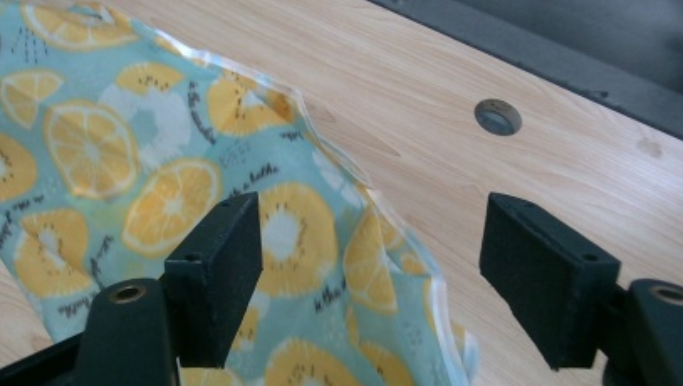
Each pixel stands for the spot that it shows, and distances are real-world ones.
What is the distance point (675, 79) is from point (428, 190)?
1.54 meters

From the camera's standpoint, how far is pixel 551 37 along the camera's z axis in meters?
1.38

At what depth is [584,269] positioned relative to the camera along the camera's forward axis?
65 mm

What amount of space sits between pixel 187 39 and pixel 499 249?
414 mm

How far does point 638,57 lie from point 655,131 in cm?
132.6

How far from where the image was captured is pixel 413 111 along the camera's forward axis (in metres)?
0.37

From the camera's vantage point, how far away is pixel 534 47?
1.35 metres

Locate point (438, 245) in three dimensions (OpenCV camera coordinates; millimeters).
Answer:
(80, 44, 302)

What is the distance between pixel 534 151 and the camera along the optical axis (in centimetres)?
35.8

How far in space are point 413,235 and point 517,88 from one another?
0.23 metres

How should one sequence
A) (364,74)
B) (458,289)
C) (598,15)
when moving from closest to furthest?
(458,289) → (364,74) → (598,15)

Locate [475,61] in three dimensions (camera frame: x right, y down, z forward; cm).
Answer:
(15.4, -15.1, 41.6)

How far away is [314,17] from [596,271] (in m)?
0.44

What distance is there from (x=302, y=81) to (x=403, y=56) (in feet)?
0.40

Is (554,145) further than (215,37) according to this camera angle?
No

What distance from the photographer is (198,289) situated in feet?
0.22

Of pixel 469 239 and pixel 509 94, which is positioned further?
pixel 509 94

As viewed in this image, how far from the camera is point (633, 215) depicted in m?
0.33

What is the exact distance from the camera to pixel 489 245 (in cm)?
9.5

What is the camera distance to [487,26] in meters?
1.39

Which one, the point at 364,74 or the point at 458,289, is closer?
the point at 458,289

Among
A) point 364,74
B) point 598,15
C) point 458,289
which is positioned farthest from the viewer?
point 598,15

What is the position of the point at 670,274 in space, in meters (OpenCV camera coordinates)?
(0.274, 0.068, 0.302)
